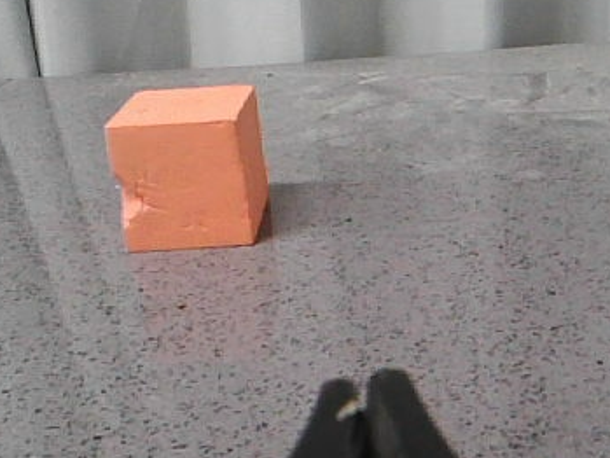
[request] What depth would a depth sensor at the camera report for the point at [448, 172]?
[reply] 464 mm
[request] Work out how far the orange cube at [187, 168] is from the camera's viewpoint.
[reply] 388 mm
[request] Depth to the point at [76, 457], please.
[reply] 273 mm
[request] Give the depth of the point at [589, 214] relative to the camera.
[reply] 397 mm
